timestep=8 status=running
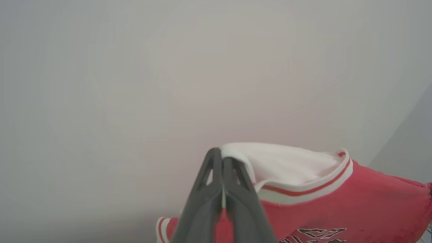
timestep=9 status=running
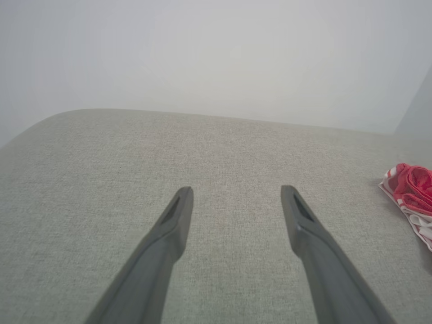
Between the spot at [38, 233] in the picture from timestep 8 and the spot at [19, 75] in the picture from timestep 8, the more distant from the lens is the spot at [38, 233] in the picture from timestep 8.
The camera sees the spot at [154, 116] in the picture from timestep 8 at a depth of 308 mm.
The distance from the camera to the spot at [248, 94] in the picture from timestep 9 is 644 mm.
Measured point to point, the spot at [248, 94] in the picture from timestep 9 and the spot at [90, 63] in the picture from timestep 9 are 439 mm apart.
